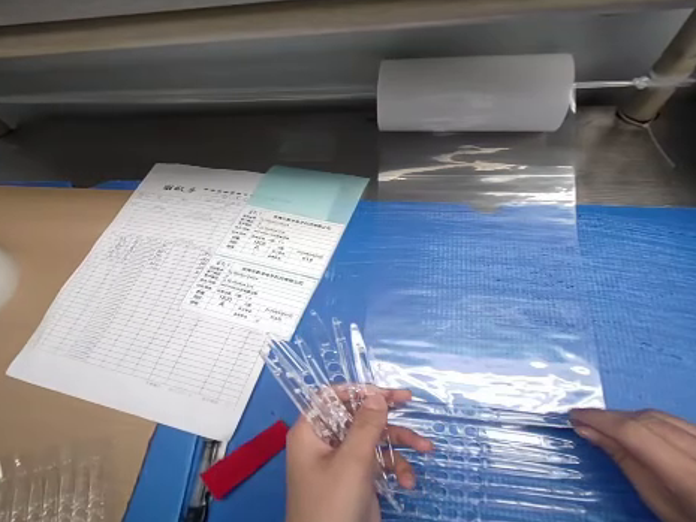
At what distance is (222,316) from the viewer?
0.398m

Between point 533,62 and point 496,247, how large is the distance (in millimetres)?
212

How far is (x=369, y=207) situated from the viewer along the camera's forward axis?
17.25 inches

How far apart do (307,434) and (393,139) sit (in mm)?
336

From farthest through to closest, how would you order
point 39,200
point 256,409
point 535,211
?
point 39,200
point 535,211
point 256,409

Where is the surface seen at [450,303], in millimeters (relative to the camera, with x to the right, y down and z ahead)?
(79, 42, 391)

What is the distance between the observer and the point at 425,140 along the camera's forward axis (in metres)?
0.450

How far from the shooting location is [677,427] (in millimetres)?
289

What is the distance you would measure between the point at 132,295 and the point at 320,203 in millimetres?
204

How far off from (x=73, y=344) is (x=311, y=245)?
0.762ft

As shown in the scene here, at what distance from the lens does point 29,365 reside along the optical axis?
15.52 inches

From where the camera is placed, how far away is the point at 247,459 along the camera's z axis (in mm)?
347

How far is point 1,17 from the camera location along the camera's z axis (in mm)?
178

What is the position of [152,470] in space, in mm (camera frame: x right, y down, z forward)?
(-142, 197, 354)

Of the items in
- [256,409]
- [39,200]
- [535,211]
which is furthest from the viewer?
[39,200]

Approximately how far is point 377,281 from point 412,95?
21.9 centimetres

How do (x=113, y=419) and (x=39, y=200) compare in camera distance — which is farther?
(x=39, y=200)

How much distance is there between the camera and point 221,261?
42.1cm

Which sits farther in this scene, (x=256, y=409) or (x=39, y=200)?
(x=39, y=200)

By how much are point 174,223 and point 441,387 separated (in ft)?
0.985

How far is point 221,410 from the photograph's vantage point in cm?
36.7

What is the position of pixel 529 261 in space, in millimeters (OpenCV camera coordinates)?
(145, -2, 399)
